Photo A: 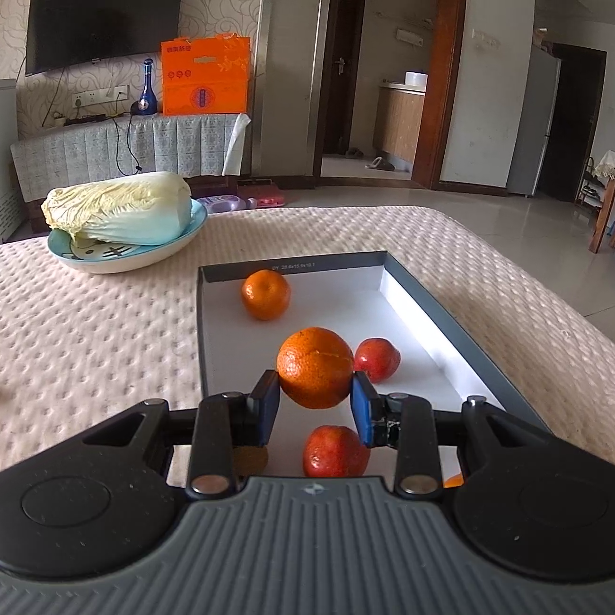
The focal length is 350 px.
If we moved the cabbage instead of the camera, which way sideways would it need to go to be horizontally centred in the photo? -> right
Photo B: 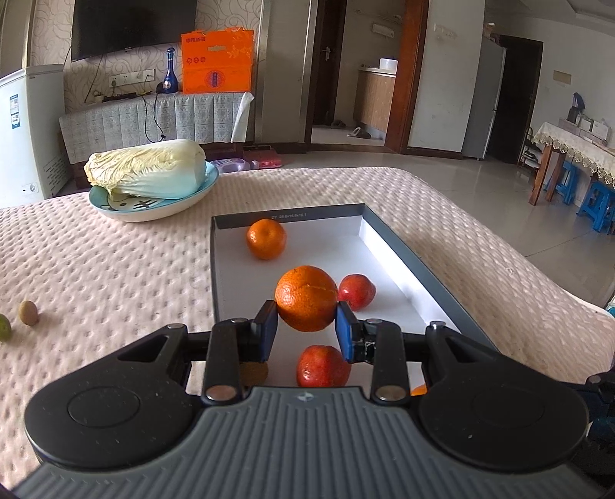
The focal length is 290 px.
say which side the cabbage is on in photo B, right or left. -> left
